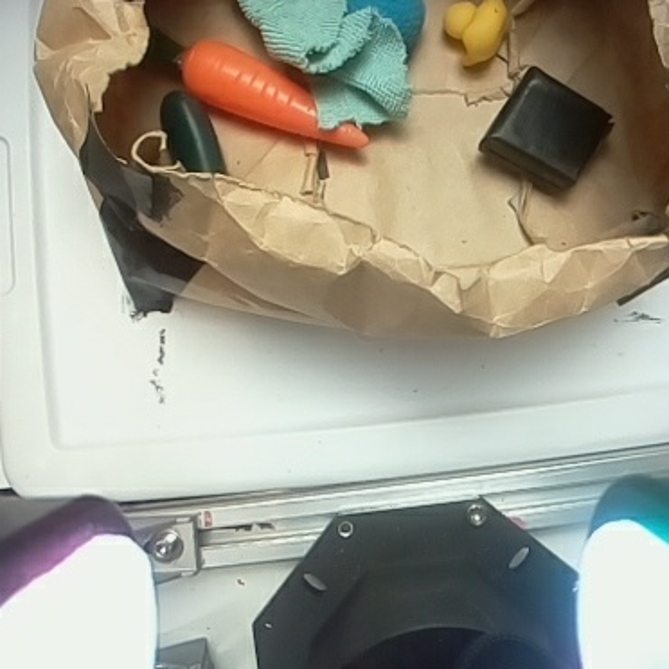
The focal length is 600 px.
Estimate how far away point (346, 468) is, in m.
0.286
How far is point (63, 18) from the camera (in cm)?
20.3
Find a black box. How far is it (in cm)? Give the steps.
Pixel: (547, 130)
Opposite edges: (504, 106), (590, 161)
Apparent span = √((590 − 504)² + (161 − 106)²) = 102 px
True span ≈ 4.9 cm
Distance = focal length × true span / apparent span = 600 × 4.9 / 102 = 28.8 cm
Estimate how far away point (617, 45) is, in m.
0.297
